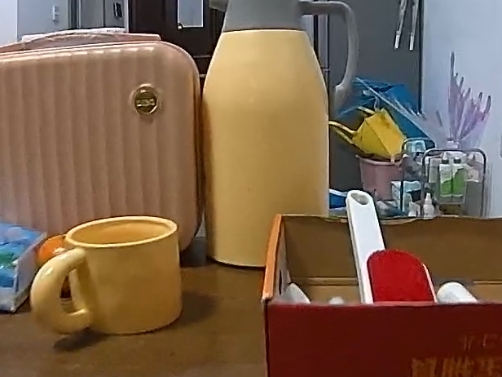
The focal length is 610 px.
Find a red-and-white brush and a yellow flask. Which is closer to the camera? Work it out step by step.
Red-and-white brush: pixel (389, 263), depth ≈ 47.7 cm
Yellow flask: pixel (267, 125), depth ≈ 61.3 cm
Comparison: 47.7 < 61.3
Closer: red-and-white brush
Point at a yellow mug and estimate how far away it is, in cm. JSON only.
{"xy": [116, 273], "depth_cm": 46.5}
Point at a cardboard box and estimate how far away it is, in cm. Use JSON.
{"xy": [491, 341], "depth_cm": 36.1}
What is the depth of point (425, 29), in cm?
299.4
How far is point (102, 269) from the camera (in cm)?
46.3
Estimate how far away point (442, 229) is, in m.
0.576
